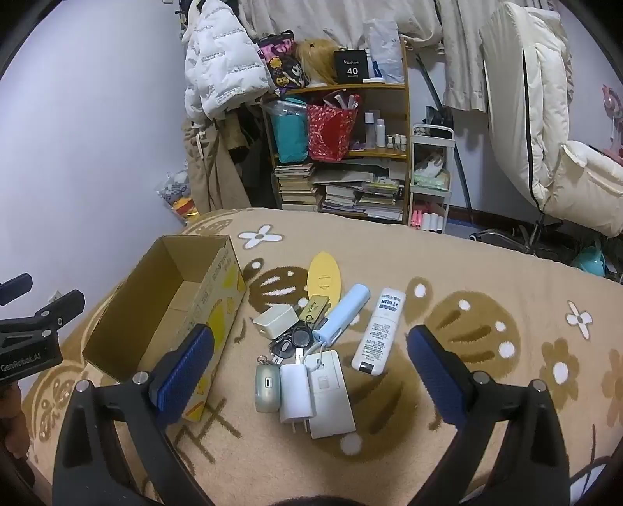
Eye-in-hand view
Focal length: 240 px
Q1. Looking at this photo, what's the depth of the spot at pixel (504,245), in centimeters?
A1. 99.0 cm.

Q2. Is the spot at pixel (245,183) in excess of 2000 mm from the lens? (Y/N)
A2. N

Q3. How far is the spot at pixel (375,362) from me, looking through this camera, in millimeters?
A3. I'd say 270 mm.

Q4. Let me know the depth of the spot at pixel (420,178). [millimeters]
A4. About 964 mm from the camera.

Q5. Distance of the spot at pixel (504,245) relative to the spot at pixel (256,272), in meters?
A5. I'd say 1.282 m.

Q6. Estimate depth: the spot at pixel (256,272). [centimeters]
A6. The depth is 43.6 cm.

